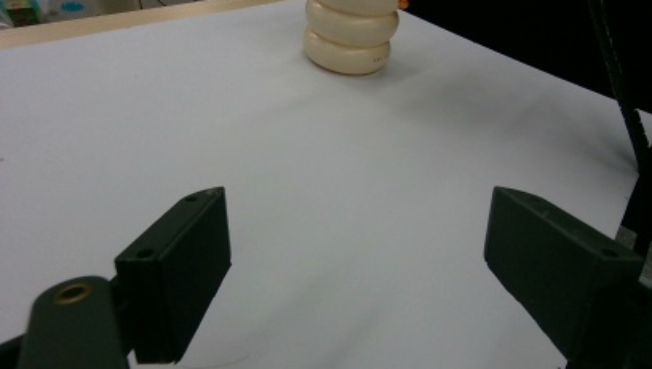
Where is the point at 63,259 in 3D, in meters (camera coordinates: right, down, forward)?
(-0.147, 0.042, 0.195)

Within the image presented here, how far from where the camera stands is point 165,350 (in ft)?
0.229

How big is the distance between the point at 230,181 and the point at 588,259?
22.3 cm

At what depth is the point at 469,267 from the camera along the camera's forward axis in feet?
0.760

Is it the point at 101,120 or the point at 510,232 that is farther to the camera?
the point at 101,120

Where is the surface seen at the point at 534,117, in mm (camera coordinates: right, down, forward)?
(237, -76, 389)

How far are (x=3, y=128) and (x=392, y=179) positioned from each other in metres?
0.296

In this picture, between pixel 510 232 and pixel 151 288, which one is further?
pixel 510 232

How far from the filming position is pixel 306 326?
0.190 metres

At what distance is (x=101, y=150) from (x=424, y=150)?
262mm

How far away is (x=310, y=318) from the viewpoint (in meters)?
0.193

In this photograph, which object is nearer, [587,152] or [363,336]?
[363,336]

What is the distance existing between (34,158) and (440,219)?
0.293 m

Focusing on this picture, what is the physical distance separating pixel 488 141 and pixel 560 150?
0.080 meters

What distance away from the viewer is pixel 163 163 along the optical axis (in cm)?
25.8

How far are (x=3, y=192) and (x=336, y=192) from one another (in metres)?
0.215

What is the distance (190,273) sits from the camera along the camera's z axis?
7.6 cm

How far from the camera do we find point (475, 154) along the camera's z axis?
32.3 cm

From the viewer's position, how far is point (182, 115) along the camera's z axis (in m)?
0.299

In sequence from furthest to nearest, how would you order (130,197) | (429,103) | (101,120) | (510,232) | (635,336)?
1. (429,103)
2. (101,120)
3. (130,197)
4. (510,232)
5. (635,336)

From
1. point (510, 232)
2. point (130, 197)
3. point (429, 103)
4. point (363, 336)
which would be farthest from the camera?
point (429, 103)

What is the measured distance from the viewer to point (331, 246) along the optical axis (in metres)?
0.228

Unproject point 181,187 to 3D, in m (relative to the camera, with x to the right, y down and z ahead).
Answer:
(-0.101, 0.002, 0.244)
